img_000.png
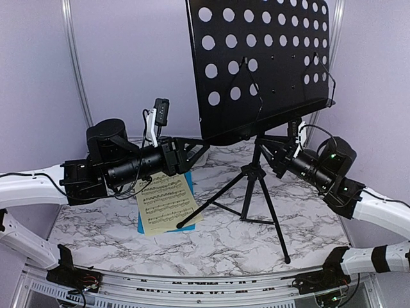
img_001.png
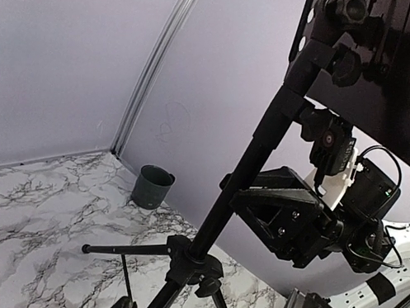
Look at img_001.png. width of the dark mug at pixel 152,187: 8.7 cm
